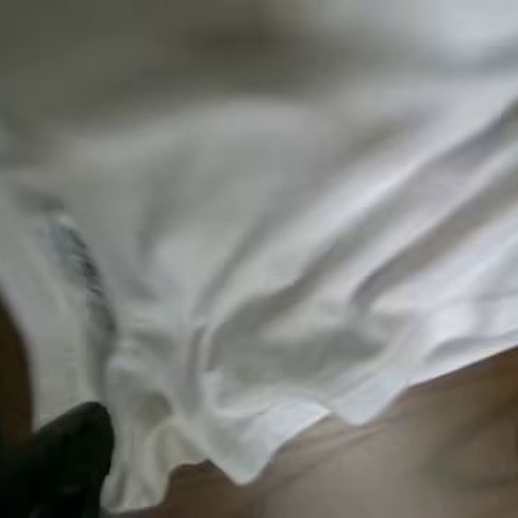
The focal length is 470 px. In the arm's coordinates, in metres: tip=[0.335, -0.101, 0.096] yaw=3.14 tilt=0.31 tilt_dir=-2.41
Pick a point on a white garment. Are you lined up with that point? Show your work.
White garment: at (369, 182)
Going straight down, the gripper lands at: (258, 276)
Gap right in the picture ≈ 0.048 m
Gap up in the picture ≈ 0.039 m
Picture right, in the arm's axes = (cos(yaw), sin(yaw)) = (cos(3.14), sin(3.14)) = (-1.000, 0.002)
Picture up, in the arm's axes = (-sin(yaw), cos(yaw)) = (-0.002, -1.000)
Move = gap right * picture right + gap up * picture up = 0.048 * (-1.000, 0.002) + 0.039 * (-0.002, -1.000) = (-0.048, -0.039) m
New position = tip + move = (0.335, -0.101) + (-0.048, -0.039) = (0.287, -0.140) m
Length of the move = sqrt((-0.048)^2 + (-0.039)^2) = 0.062 m
Lined up (within 0.02 m)? 0.062 >= 0.02, so no
